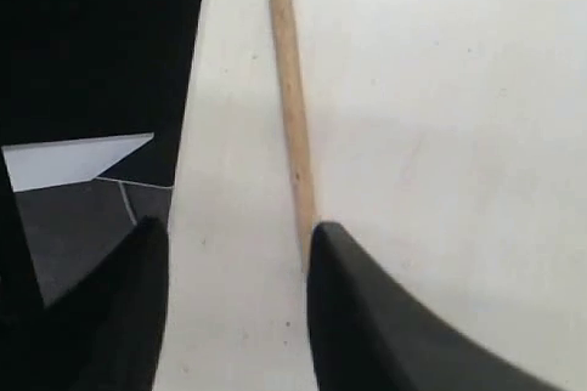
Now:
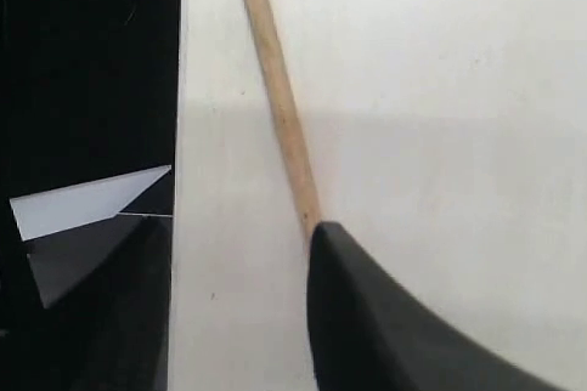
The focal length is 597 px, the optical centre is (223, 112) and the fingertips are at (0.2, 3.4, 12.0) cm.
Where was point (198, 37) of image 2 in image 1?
[220, 1]
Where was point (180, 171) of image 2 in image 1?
[185, 150]
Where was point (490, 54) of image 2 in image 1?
[485, 52]
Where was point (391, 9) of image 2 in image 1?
out of view
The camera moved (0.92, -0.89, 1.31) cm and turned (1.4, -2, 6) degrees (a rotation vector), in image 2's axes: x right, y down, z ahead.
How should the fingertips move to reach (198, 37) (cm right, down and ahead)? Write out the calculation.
Same point in image 1: (220, 1)
Lens distortion: small
With the camera's turn undone = (220, 1) rotated by (-1.4, 2, -6) degrees = (230, 16)
Shift in x = 230 - 198 = 32 px
Pixels from centre = 230 - 223 = 7 px
Depth = (focal length * move right - pixels from centre * move ahead) / shift = (597 * 0.92 - 7 * 1.31) / 32 = (549.24 - 9.17) / 32 = 540.07 / 32 = 16.9 cm
Right of the camera = (x - centre x) * depth / focal length = (198 - 223) * 16.9 / 597 = -0.7 cm
Down from the camera = (y - centre y) * depth / focal length = (37 - 112) * 16.9 / 597 = -2.1 cm
Offset = (right, down, depth) - fingertips = (-0.7, -2.1, 16.9) - (0.2, 3.4, 12.0) = (-0.9, -5.5, 4.9) cm
Is that point where the fingertips would close? no
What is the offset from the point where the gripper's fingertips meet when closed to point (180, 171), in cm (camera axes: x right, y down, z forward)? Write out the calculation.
Same point in image 1: (185, 150)
Lens distortion: small
With the camera's turn undone = (185, 150) rotated by (-1.4, 2, -6) degrees = (211, 167)
Shift in x = 211 - 180 = 31 px
Pixels from centre = 211 - 223 = -12 px
Depth = (focal length * move right - pixels from centre * move ahead) / shift = (597 * 0.92 - (-12) * 1.31) / 31 = (549.24 - (-15.72)) / 31 = 564.96 / 31 = 18.2 cm
Right of the camera = (x - centre x) * depth / focal length = (180 - 223) * 18.2 / 597 = -1.3 cm
Down from the camera = (y - centre y) * depth / focal length = (171 - 112) * 18.2 / 597 = 1.8 cm
Offset = (right, down, depth) - fingertips = (-1.3, 1.8, 18.2) - (0.2, 3.4, 12.0) = (-1.5, -1.6, 6.2) cm
Is that point where the fingertips would close? no
